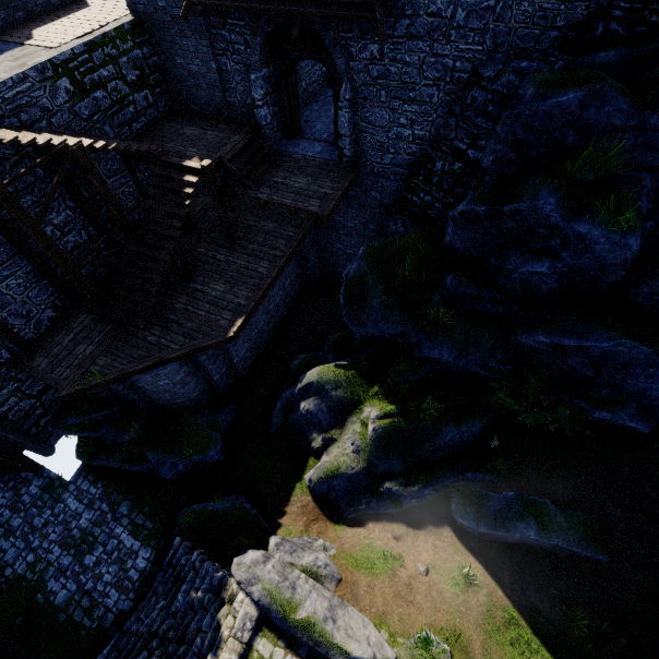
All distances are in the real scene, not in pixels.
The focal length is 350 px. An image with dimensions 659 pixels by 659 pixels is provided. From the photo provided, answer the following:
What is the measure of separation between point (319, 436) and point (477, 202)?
28.5 ft

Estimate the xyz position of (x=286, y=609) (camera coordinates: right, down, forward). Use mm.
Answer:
(-971, 6226, 7662)

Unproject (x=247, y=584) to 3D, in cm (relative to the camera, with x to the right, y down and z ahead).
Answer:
(-201, 618, 835)

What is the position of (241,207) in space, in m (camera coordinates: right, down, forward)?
(-3.86, -5.32, 15.26)

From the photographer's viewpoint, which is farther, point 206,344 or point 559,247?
point 206,344

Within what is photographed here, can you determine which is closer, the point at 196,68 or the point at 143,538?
the point at 143,538

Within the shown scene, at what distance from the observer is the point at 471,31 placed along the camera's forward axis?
8.80m

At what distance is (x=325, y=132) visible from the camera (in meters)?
14.1

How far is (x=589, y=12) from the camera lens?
7823 millimetres

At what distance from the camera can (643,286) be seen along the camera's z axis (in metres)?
8.40

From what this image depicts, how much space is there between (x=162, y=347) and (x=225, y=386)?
363 centimetres

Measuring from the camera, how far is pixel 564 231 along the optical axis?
775 cm

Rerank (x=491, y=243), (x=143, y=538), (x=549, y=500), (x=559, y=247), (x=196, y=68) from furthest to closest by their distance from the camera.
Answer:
(x=196, y=68) > (x=143, y=538) > (x=549, y=500) > (x=491, y=243) > (x=559, y=247)

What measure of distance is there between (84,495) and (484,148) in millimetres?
17218

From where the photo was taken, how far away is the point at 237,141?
40.1ft

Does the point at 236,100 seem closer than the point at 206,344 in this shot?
No

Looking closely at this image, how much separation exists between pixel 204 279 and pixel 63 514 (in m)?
9.58

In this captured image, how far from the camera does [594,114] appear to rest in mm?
7188

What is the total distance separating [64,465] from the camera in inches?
510

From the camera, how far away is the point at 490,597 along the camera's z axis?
8.91 meters

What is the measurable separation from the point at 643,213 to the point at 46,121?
51.2ft

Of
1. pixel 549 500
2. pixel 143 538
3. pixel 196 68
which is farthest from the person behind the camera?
pixel 196 68

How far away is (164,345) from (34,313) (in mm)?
4410
